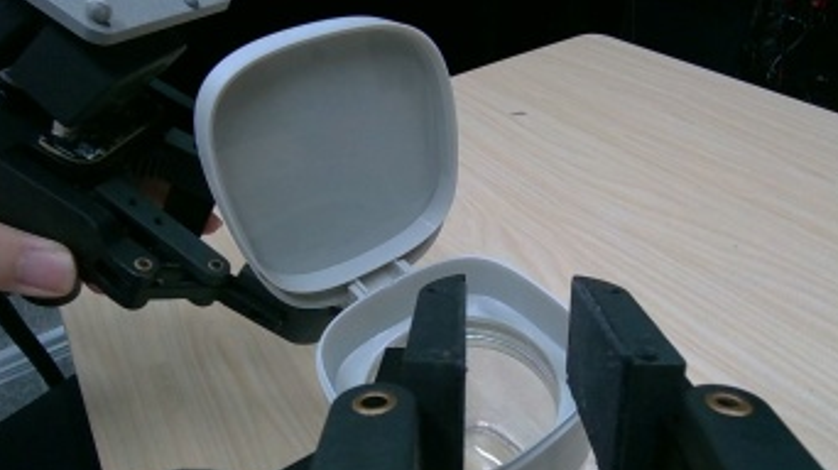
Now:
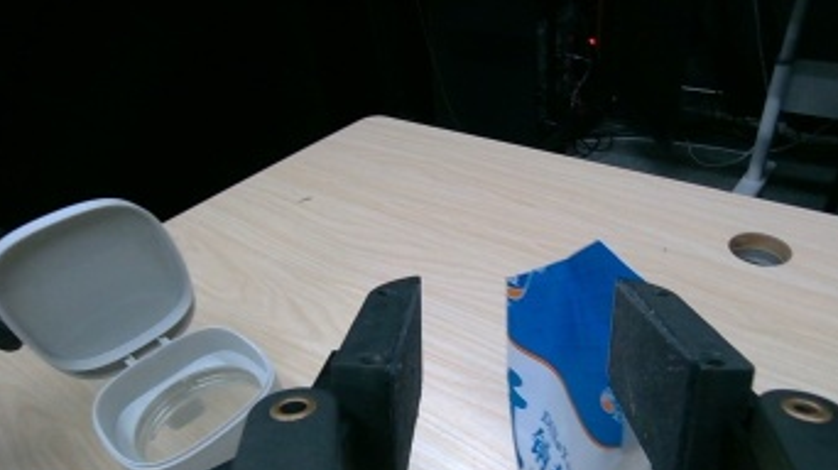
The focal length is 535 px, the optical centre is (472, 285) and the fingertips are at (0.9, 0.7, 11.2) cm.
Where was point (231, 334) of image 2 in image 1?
[508, 273]
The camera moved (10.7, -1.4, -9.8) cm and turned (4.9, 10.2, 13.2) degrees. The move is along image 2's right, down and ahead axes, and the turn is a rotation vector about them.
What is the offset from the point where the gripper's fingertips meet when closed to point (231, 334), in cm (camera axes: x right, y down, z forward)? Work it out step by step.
Match in image 1: (508, 273)
Lens distortion: small
With the camera's turn undone = (508, 273) rotated by (-4.9, -10.2, -13.2) degrees = (415, 322)
Parallax in x = 415 − 231 = 184 px
Pixels from centre = 415 − 472 = -57 px
Depth = (focal length × move right − pixels from centre × move ahead) ÷ parallax = (535 × 10.7 − (-57) × (-9.8)) ÷ 184 = (5724.5 − 558.6) ÷ 184 = 5165.9 ÷ 184 = 28.1 cm
Right of the camera = (x − centre x) × depth ÷ focal length = (231 − 472) × 28.1 ÷ 535 = -12.7 cm
Down from the camera = (y − centre y) × depth ÷ focal length = (334 − 285) × 28.1 ÷ 535 = 2.6 cm
From the fingertips = (right, down, depth) − fingertips = (-12.7, 2.6, 28.1) − (0.9, 0.7, 11.2) = (-13.6, 1.9, 16.9) cm
Between the fingers? no
